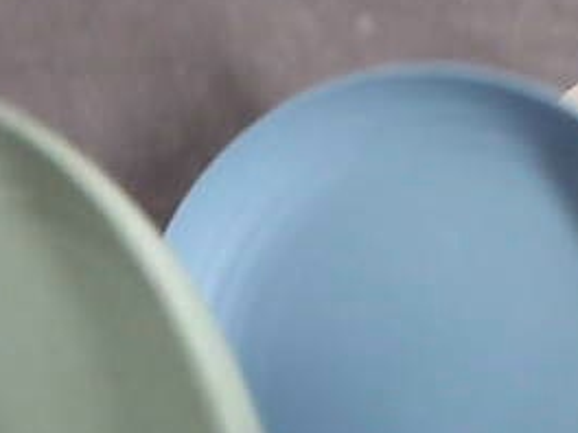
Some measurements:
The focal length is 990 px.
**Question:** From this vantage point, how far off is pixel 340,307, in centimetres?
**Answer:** ~32.5 cm

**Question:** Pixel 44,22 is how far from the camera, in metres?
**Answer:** ~0.454 m

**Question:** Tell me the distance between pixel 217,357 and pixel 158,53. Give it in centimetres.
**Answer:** ~32.1 cm

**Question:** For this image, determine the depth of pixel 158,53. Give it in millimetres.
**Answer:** ~473 mm

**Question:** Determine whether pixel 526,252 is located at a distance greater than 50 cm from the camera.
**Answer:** No

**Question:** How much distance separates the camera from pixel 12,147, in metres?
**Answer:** ~0.200 m

